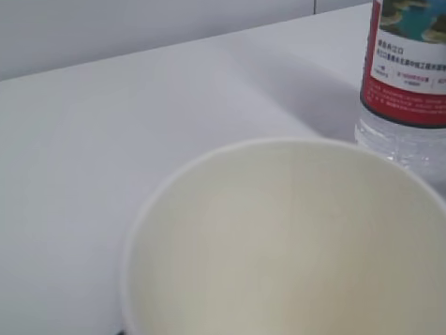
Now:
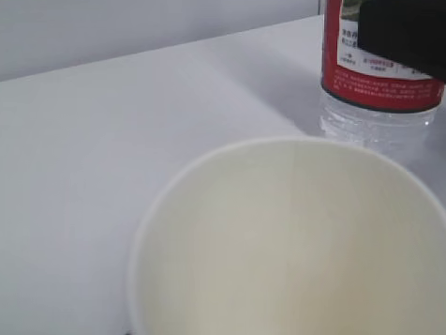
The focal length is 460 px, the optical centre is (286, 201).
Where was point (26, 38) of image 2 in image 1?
[28, 37]
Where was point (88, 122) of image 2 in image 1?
[91, 121]
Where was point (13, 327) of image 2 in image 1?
[19, 328]
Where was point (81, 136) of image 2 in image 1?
[84, 136]
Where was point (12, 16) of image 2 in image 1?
[14, 15]
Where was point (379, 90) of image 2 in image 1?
moved
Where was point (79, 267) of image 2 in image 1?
[84, 267]
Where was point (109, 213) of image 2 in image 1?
[113, 213]
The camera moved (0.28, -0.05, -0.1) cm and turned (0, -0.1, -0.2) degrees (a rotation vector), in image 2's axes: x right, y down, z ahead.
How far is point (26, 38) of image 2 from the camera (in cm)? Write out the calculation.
In image 1: (28, 37)
Lens distortion: small
Without the rotation = (28, 37) rotated by (0, 0.1, 0.2) degrees = (30, 36)
Shift in x = 30 - 26 = 4 px, too small to triangulate
Depth ≈ 35.8 cm
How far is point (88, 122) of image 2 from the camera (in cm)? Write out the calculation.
In image 1: (91, 121)
Lens distortion: small
Without the rotation = (91, 121) rotated by (0, 0.1, 0.2) degrees = (92, 120)
Shift in x = 92 - 88 = 4 px, too small to triangulate
Depth ≈ 29.2 cm
